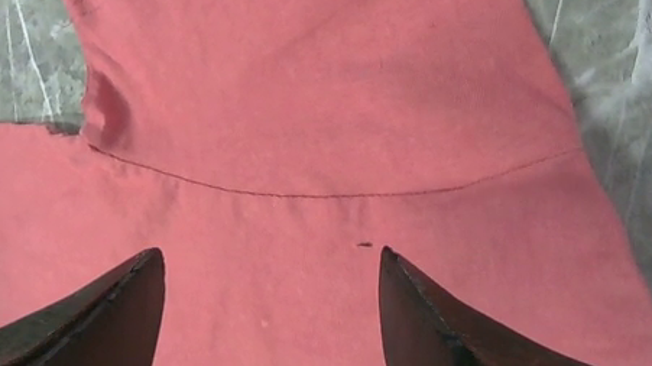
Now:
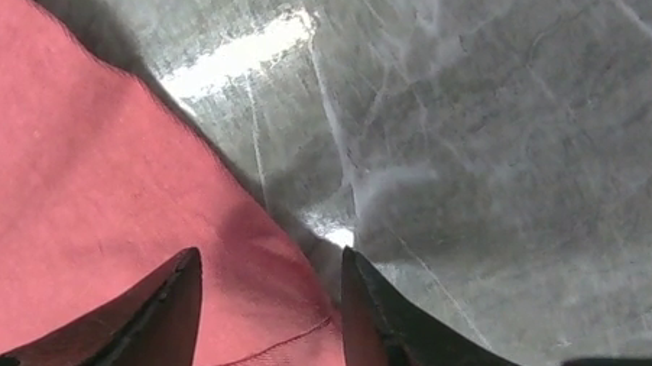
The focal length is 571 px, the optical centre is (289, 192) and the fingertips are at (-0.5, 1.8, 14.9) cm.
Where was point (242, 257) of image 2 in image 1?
[514, 87]
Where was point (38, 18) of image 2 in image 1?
out of view
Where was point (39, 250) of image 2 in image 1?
[321, 62]
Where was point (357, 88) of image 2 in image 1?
out of view
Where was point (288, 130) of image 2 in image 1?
out of view
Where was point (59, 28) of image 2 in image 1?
out of view
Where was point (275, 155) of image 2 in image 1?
[575, 9]
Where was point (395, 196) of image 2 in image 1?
out of view
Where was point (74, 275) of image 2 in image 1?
[344, 86]
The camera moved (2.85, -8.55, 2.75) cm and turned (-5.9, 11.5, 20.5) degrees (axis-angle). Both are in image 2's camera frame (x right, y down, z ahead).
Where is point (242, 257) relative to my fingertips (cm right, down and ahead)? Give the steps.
Match in image 1: (514, 87)
Lens distortion: small
Corrected for the turn = (514, 87) rotated by (5.9, -11.5, -20.5) degrees = (337, -19)
Shift in y = -19 − 257 = -276 px
Pixels from centre = -19 − 192 = -211 px
Depth = (focal length × move down − pixels from centre × move ahead) / shift = (571 × (-8.55) − (-211) × 2.75) / (-276) = (-4882.05 − (-580.25)) / (-276) = -4301.8 / (-276) = 15.6 cm
Right of the camera = (x − centre x) × depth / focal length = (242 − 289) × 15.6 / 571 = -1.3 cm
Down from the camera = (y − centre y) × depth / focal length = (257 − 192) × 15.6 / 571 = 1.8 cm
From the fingertips = (right, down, depth) − fingertips = (-1.3, 1.8, 15.6) − (-0.5, 1.8, 14.9) = (-0.8, 0.0, 0.7) cm
Is that point where the fingertips would close? yes
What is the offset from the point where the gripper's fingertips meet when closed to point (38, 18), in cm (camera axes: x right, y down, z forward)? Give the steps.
Match in image 1: out of view, so can't triangulate
Estimated depth ≈ 14.1 cm
Right of the camera = (x − centre x) × depth / focal length = (38 − 289) × 14.1 / 571 = -6.2 cm
Down from the camera = (y − centre y) × depth / focal length = (18 − 192) × 14.1 / 571 = -4.3 cm
From the fingertips = (right, down, depth) − fingertips = (-6.2, -4.3, 14.1) − (-0.5, 1.8, 14.9) = (-5.7, -6.1, -0.8) cm
Is that point where the fingertips would close? no
